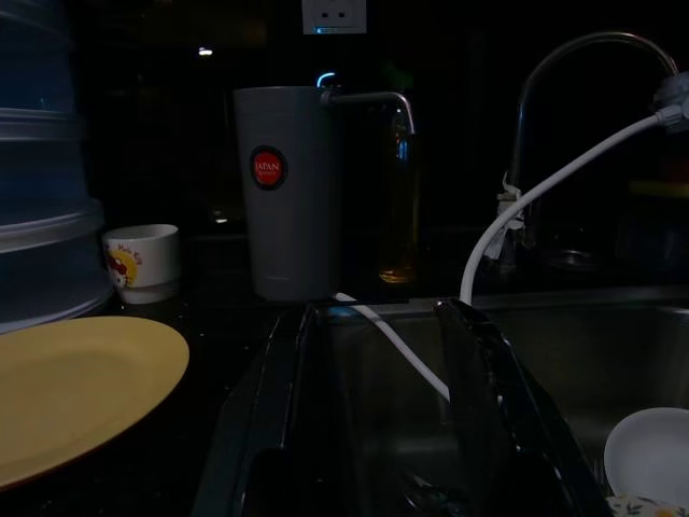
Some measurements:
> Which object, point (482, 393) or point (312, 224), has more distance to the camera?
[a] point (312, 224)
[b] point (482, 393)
[a]
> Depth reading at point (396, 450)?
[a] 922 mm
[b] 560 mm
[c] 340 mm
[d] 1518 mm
[b]
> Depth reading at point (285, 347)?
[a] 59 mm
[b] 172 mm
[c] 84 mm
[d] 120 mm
[c]
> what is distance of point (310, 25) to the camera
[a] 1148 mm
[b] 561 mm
[b]
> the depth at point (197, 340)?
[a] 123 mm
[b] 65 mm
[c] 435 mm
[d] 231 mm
[c]
